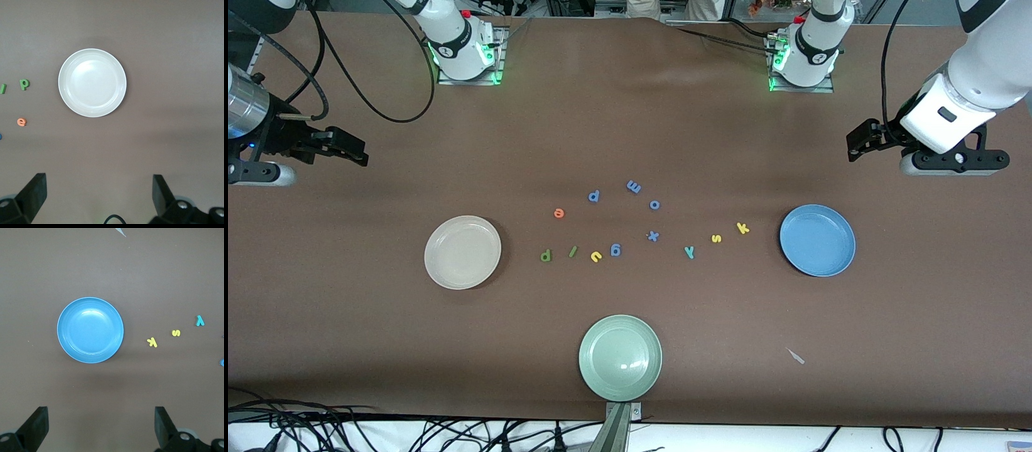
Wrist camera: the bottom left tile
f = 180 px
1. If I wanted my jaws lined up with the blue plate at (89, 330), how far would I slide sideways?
Should be 6.2cm left.
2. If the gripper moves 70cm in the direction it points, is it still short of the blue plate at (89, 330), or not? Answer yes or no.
no
